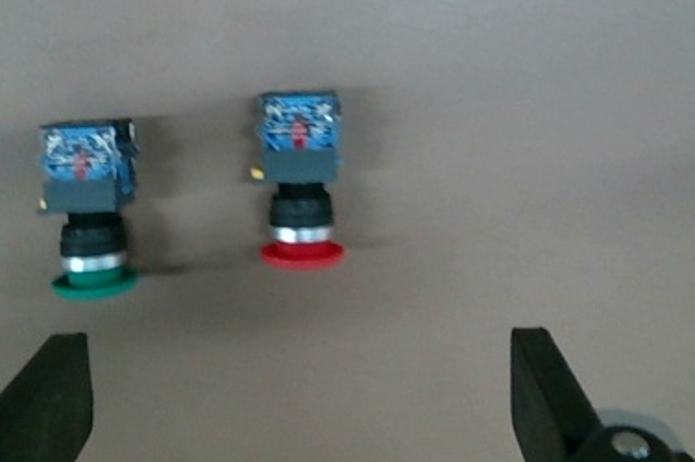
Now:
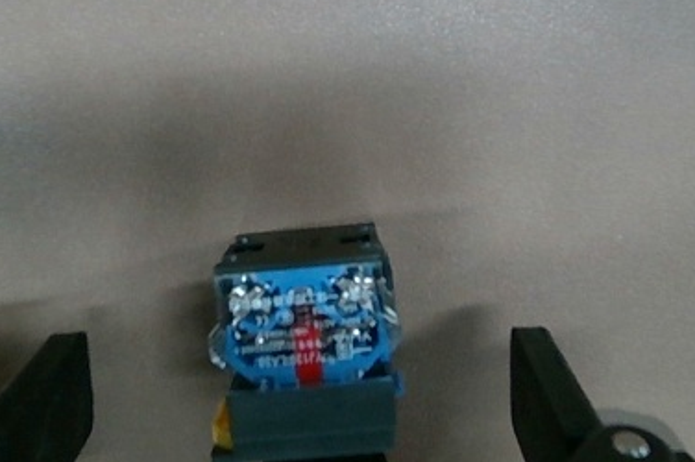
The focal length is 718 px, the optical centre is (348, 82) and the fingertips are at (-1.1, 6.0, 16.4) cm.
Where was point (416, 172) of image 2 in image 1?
[358, 65]
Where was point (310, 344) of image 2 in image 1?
[300, 130]
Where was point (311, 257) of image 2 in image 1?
[303, 94]
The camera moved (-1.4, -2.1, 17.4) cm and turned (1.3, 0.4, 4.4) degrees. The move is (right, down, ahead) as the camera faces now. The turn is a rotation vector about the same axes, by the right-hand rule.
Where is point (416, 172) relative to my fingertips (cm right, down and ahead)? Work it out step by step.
In image 1: (358, 65)
Lens distortion: small
Without the rotation = (358, 65) rotated by (-1.3, -0.4, -4.4) degrees = (352, 81)
Shift in y = 81 - 172 = -91 px
Pixels from centre = 81 - 82 = -1 px
Depth = (focal length × move down - pixels from centre × move ahead) / shift = (718 × (-2.1) - (-1) × 17.4) / (-91) = (-1507.8 - (-17.4)) / (-91) = -1490.4 / (-91) = 16.4 cm
Right of the camera = (x - centre x) × depth / focal length = (416 - 348) × 16.4 / 718 = 1.6 cm
Down from the camera = (y - centre y) × depth / focal length = (172 - 82) × 16.4 / 718 = 2.1 cm
Offset = (right, down, depth) - fingertips = (1.6, 2.1, 16.4) - (-1.1, 6.0, 16.4) = (2.7, -3.9, 0.0) cm
Between the fingers? no
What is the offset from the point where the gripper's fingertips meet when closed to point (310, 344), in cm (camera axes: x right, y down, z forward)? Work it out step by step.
In image 1: (300, 130)
Lens distortion: small
Without the rotation = (300, 130) rotated by (-1.3, -0.4, -4.4) degrees = (299, 150)
Shift in y = 150 - 344 = -194 px
Pixels from centre = 150 - 82 = 68 px
Depth = (focal length × move down - pixels from centre × move ahead) / shift = (718 × (-2.1) - 68 × 17.4) / (-194) = (-1507.8 - 1183.2) / (-194) = -2691 / (-194) = 13.9 cm
Right of the camera = (x - centre x) × depth / focal length = (310 - 348) × 13.9 / 718 = -0.7 cm
Down from the camera = (y - centre y) × depth / focal length = (344 - 82) × 13.9 / 718 = 5.1 cm
Offset = (right, down, depth) - fingertips = (-0.7, 5.1, 13.9) - (-1.1, 6.0, 16.4) = (0.4, -0.9, -2.5) cm
Between the fingers? maybe
